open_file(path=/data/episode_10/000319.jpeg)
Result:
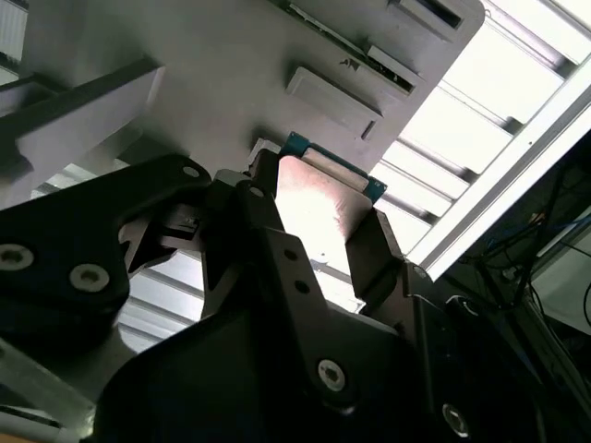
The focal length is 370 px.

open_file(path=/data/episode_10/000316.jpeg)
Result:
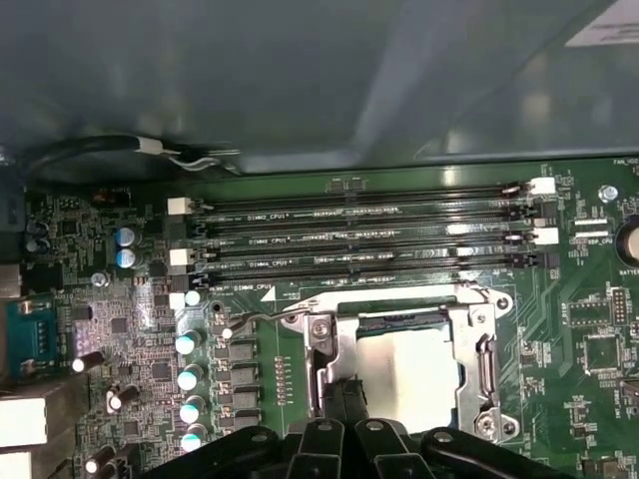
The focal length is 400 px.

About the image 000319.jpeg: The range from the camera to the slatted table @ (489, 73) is 21.1 cm.
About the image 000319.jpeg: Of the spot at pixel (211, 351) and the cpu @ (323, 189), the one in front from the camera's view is the spot at pixel (211, 351).
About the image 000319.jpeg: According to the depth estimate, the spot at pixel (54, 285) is 6.1 cm from the camera.
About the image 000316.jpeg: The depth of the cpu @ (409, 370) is 16.8 cm.
